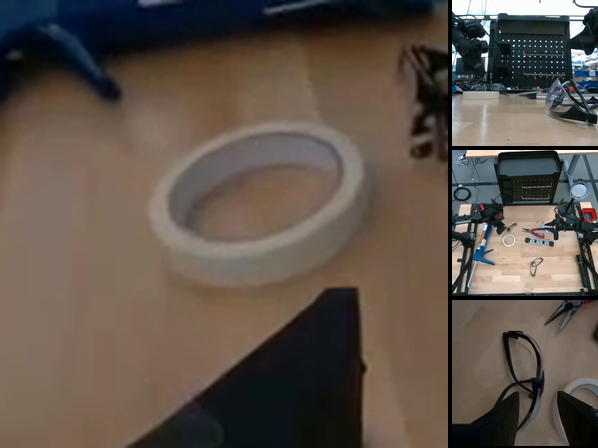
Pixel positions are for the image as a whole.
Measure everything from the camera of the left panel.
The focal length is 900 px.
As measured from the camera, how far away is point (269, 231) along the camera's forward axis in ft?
1.345

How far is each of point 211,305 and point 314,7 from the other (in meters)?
0.233

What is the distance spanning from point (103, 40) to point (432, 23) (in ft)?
0.674

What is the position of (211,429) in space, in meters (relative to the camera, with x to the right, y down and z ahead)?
(-0.001, 0.016, 0.073)

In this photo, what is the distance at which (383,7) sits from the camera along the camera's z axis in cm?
52.9

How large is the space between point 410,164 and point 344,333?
13.46 inches

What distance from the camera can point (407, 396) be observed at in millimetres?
318

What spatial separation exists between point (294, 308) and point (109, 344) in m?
0.078

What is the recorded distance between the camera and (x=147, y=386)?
361mm

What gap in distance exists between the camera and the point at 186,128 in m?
0.504

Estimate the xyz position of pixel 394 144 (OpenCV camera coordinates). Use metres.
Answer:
(0.085, -0.039, 0.439)

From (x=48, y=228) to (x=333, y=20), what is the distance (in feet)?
0.731

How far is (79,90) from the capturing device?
57.3cm

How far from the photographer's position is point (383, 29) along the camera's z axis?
53.7cm

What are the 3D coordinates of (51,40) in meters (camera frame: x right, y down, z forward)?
(-0.102, -0.113, 0.564)

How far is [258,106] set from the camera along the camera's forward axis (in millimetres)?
503

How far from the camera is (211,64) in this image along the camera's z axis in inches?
21.88
